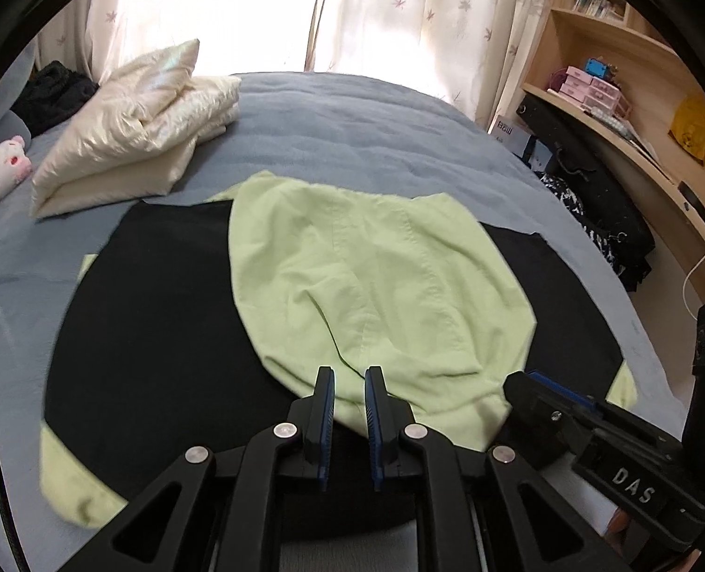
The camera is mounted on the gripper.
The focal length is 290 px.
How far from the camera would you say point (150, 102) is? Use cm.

The depth is 22.5 centimetres.

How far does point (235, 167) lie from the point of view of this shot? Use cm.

Maybe 34.1 centimetres.

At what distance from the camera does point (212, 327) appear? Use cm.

I'd say 17.3 centimetres.

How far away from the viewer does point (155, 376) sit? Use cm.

I'd estimate 14.2 centimetres.

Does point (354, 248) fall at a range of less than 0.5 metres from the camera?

Yep

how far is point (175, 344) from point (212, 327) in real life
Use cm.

They're about 2.8 centimetres apart.

